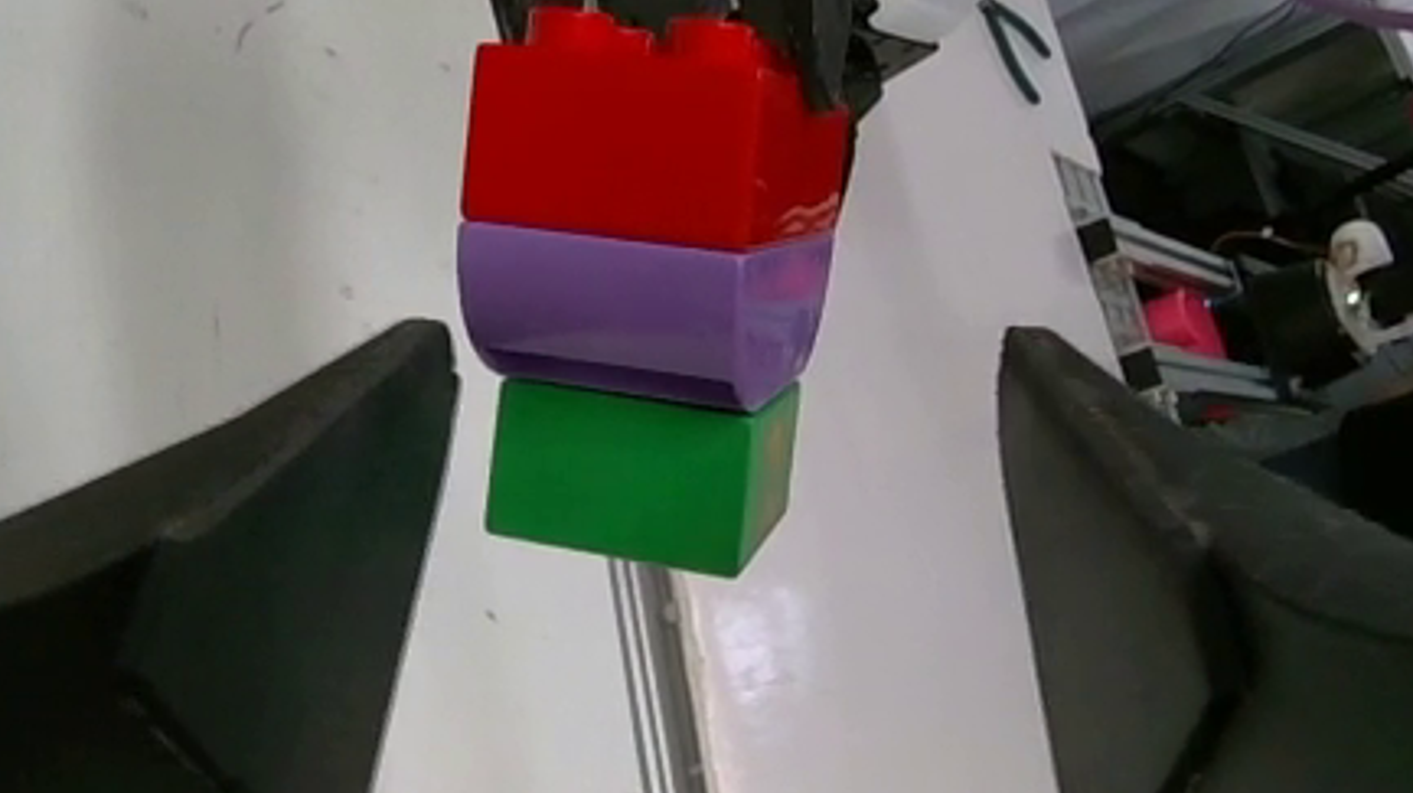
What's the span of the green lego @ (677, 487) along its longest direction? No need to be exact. Roughly 4 centimeters.
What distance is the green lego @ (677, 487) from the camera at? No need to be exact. It's 14 centimeters away.
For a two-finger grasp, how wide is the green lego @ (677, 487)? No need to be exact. Something like 2 centimeters.
